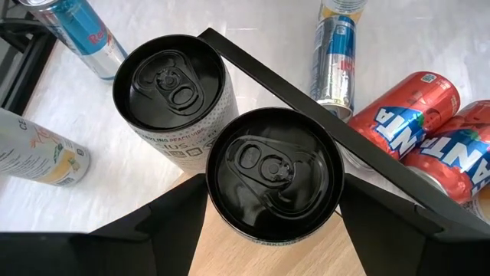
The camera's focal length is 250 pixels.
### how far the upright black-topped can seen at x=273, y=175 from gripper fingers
Distance is 0.5 in.

